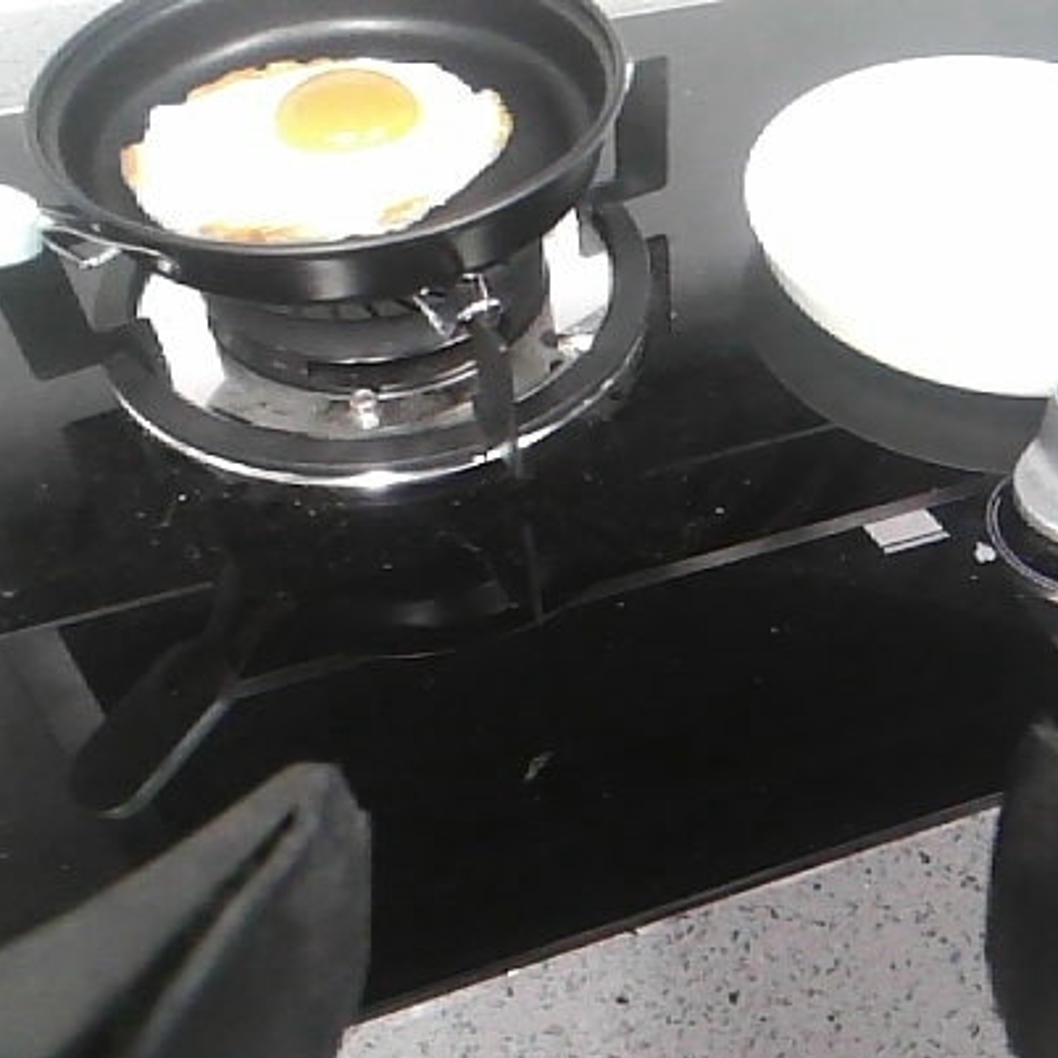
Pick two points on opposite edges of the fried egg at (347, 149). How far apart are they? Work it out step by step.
Real size ≈ 10.7 cm
Opposite edges: (122, 158), (503, 144)
Size in the image = sqrt((503 - 122)^2 + (158 - 144)^2) = 381 px
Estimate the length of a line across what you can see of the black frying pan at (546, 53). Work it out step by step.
Real size ≈ 15.2 cm
Opposite edges: (35, 151), (598, 151)
Size in the image = 598 - 35 = 563 px
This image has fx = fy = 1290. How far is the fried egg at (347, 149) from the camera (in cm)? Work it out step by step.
Distance = focal length * real size / size in the image = 1290 * 10.7 / 381 = 36.2 cm
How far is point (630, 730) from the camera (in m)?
0.325
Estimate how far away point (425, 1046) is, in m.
0.275
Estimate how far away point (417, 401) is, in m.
0.391
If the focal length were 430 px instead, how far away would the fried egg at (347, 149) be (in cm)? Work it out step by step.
Distance = focal length * real size / size in the image = 430 * 10.7 / 381 = 12.1 cm
